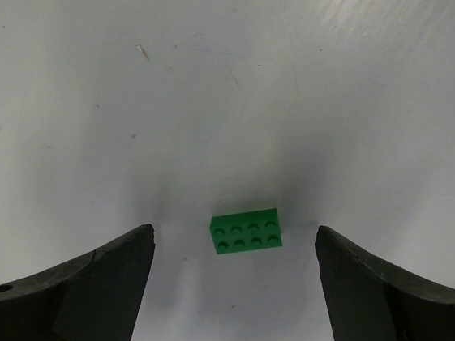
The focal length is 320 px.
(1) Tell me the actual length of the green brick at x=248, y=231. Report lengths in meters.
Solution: About 0.031 meters, I think.
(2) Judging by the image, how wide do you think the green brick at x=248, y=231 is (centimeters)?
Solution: Around 1.8 centimeters, I'd say.
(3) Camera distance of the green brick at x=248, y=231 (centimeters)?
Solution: That's 14.5 centimeters.
